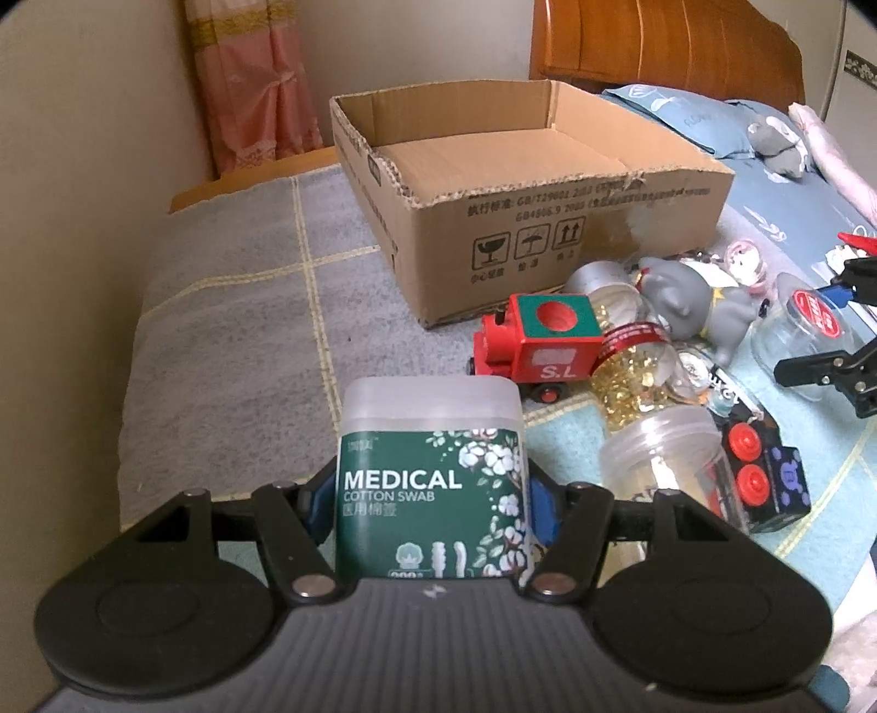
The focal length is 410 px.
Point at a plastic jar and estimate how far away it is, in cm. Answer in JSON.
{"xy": [431, 486], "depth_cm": 11.1}
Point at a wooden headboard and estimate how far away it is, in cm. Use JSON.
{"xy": [601, 53], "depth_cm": 86.9}
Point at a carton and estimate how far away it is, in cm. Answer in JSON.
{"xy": [488, 189], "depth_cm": 16.4}
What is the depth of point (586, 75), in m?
0.92
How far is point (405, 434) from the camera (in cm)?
12.0
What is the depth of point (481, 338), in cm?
17.6
